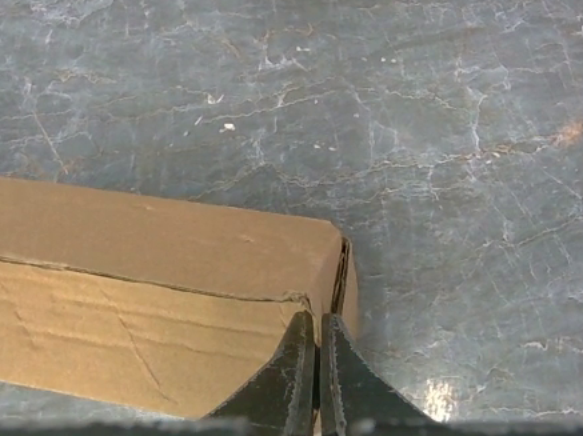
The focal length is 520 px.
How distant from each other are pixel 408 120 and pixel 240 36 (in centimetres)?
13.8

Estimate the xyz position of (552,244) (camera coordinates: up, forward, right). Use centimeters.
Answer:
(-1.7, 31.9, 16.6)

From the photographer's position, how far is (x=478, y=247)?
32.7cm

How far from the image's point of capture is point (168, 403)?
0.158 metres

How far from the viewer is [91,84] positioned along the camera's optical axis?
0.401 meters

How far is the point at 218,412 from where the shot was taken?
80mm

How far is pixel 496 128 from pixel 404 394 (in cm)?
18.4

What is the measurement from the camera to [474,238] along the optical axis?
328 mm

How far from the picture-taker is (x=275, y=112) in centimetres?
37.1

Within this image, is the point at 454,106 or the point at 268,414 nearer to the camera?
the point at 268,414

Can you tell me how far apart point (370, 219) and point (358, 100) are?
0.084 meters

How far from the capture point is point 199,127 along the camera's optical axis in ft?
1.241

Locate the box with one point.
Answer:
(103,279)

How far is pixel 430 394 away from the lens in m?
0.311

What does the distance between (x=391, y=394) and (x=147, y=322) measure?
89mm

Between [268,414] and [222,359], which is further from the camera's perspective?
[222,359]

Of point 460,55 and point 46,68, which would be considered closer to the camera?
point 460,55

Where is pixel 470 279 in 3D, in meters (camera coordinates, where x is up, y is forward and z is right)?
(-0.039, 0.323, 0.114)
